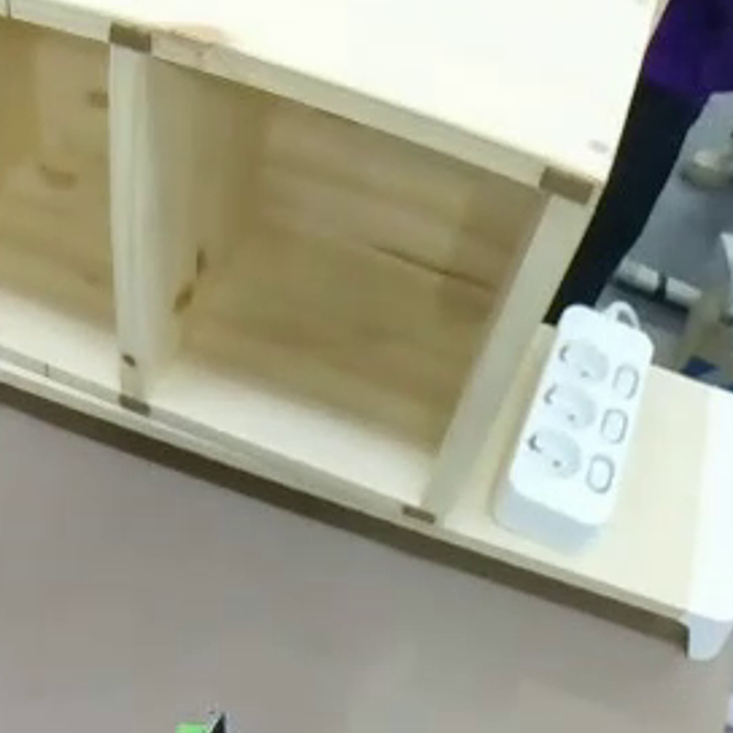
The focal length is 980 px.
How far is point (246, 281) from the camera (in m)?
0.644
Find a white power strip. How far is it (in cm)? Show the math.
Pixel: (559, 494)
Opposite edges: (531, 404), (632, 442)
Size in the image = sqrt((632 - 531)^2 + (442 - 404)^2) = 108 px
Physical size: about 7.1 cm
Depth = focal length * physical size / size in the image = 980 * 7.1 / 108 = 64.4 cm
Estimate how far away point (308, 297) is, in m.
0.649
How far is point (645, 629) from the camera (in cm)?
66.3
